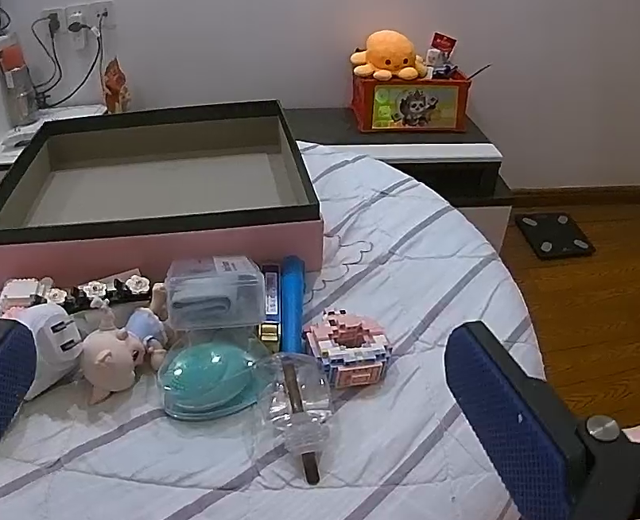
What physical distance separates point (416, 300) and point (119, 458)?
228mm

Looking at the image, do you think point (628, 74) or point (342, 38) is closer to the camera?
point (342, 38)

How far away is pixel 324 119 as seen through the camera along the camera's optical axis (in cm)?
142.5

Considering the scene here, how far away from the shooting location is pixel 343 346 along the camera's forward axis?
0.30 m

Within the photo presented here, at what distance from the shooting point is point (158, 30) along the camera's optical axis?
130.7cm

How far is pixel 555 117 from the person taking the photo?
5.263 feet

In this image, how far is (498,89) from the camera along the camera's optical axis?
60.13 inches

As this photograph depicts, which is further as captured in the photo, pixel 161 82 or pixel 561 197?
pixel 561 197

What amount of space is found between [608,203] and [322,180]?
1.84 meters

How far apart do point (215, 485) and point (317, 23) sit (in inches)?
54.50

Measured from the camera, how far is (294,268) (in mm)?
360

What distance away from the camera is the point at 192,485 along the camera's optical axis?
23.6 centimetres

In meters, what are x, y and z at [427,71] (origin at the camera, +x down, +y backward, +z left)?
(-0.530, -1.330, -0.326)

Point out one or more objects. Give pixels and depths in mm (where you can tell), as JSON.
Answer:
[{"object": "clear box", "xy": [211, 289]}, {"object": "teal clear case", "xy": [207, 378]}, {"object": "pig figurine", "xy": [116, 358], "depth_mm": 270}, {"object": "low cabinet", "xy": [405, 151], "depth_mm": 1264}, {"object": "pink brick model", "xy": [350, 345], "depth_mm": 310}, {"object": "scale", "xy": [552, 234], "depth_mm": 1645}]

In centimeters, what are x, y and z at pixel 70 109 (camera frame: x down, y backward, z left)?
(-47.0, -136.7, 79.1)

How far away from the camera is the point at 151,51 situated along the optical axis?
1.34 meters

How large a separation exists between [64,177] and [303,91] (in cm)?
110.2

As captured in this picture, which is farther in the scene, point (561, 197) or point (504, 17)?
point (561, 197)
